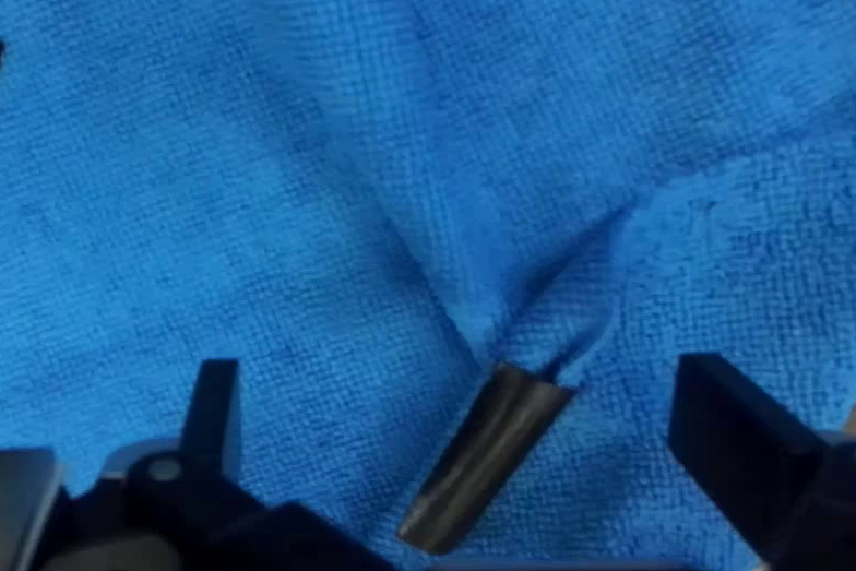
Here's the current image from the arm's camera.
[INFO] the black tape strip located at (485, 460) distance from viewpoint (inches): 7.1
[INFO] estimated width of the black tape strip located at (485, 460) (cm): 1.5
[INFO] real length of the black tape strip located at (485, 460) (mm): 51
